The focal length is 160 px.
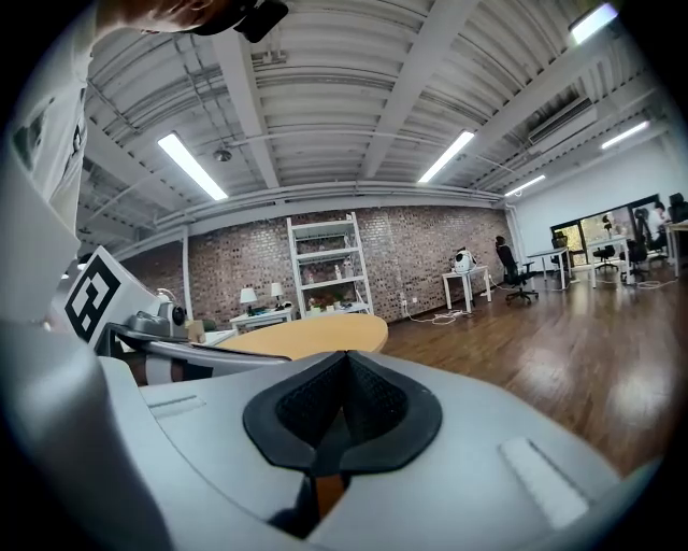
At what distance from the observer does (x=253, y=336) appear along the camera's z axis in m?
0.951

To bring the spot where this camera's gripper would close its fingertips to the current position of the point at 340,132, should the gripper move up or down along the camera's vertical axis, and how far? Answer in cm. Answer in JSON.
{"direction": "up", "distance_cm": 157.4}

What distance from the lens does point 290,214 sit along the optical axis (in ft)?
9.294

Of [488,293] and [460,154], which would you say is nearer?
[460,154]

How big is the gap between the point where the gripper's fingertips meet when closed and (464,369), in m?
1.703

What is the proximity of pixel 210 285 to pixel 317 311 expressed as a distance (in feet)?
6.950

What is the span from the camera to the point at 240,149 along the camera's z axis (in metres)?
1.681

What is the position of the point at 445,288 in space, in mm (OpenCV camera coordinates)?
(2151, 343, 3124)

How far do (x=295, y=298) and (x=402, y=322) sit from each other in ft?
6.772

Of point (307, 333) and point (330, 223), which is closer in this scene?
point (307, 333)

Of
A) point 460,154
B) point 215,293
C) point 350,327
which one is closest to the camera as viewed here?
point 350,327

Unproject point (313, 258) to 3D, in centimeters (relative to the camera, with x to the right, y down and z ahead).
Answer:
(-49.4, -22.2, 252.2)

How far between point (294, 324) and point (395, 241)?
2603 millimetres

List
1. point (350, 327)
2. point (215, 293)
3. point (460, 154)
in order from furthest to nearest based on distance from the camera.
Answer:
point (215, 293), point (460, 154), point (350, 327)

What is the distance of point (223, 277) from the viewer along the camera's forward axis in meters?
2.545

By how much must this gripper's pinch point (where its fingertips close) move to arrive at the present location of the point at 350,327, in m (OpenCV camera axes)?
(0.040, 0.236, 0.722)

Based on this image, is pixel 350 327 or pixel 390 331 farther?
pixel 390 331

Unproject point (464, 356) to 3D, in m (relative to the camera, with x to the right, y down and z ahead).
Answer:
(1.222, 0.853, 1.317)

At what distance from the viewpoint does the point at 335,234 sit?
2868mm

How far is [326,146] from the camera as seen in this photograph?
207.8 centimetres

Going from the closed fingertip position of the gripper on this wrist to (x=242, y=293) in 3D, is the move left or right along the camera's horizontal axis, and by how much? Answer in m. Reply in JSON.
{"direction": "left", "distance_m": 1.305}

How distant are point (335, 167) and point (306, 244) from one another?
149.2 centimetres

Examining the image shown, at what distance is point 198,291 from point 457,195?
6.068 m

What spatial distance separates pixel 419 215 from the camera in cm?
331.1

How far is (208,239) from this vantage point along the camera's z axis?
2.547 m

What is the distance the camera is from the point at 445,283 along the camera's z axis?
121.76 inches

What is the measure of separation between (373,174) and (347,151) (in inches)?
23.56
